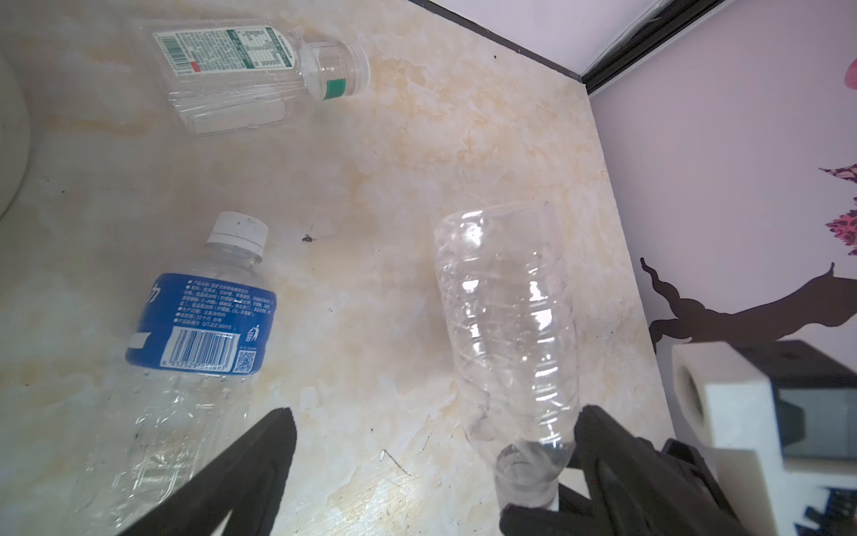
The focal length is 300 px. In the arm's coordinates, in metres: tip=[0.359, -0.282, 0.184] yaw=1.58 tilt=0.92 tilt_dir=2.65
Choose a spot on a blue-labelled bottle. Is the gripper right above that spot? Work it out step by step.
Blue-labelled bottle: pixel (204, 325)
Spot straight below the gripper: (312, 385)
Offset right in the image: about -0.071 m
Offset up in the image: about 0.036 m
Image right, in the arm's axes = (cos(yaw), sin(yaw)) = (cos(1.58), sin(1.58)) = (-0.009, 1.000)
Image up, in the arm's axes = (-sin(yaw), cos(yaw)) = (-1.000, -0.009)
Move = offset right * image right + offset up * image up = -0.071 * (-0.009, 1.000) + 0.036 * (-1.000, -0.009) = (-0.035, -0.071) m
Goal = tip + move = (0.359, -0.282) + (-0.035, -0.071) = (0.324, -0.353) m
Distance to move = sqrt((-0.035)^2 + (-0.071)^2) = 0.079 m
Lined up (within 0.02 m)? 0.079 >= 0.02, so no
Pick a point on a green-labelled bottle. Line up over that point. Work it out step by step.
Green-labelled bottle: pixel (250, 60)
Spot straight below the gripper: (312, 385)
Offset right in the image: about -0.075 m
Offset up in the image: about 0.197 m
Image right, in the arm's axes = (cos(yaw), sin(yaw)) = (cos(1.58), sin(1.58)) = (-0.009, 1.000)
Image up, in the arm's axes = (-sin(yaw), cos(yaw)) = (-1.000, -0.009)
Move = offset right * image right + offset up * image up = -0.075 * (-0.009, 1.000) + 0.197 * (-1.000, -0.009) = (-0.196, -0.077) m
Goal = tip + move = (0.359, -0.282) + (-0.196, -0.077) = (0.163, -0.359) m
Distance to move = sqrt((-0.196)^2 + (-0.077)^2) = 0.211 m
Lined up to begin with (within 0.02 m)? 0.211 >= 0.02, so no
